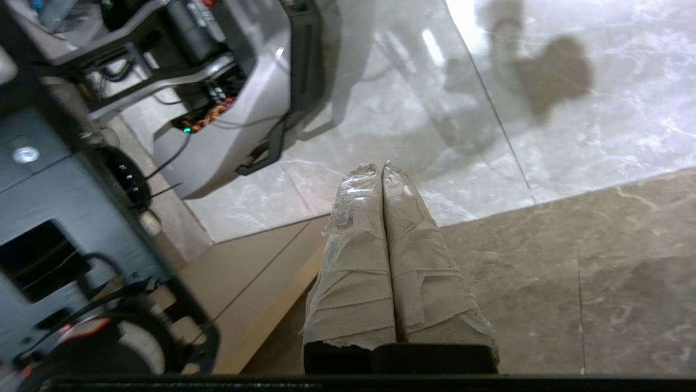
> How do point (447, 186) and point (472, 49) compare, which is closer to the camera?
point (472, 49)
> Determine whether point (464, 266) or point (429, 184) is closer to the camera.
point (464, 266)
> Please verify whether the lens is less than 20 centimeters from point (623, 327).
No.
